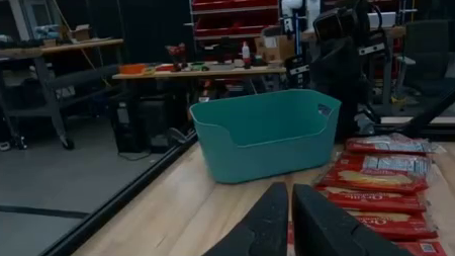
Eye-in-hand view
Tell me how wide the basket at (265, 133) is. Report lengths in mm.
240

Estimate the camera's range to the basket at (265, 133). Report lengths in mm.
724

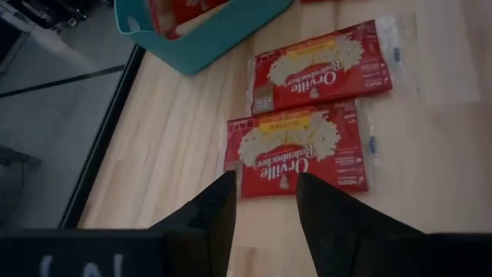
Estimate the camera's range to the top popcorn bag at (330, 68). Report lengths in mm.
289

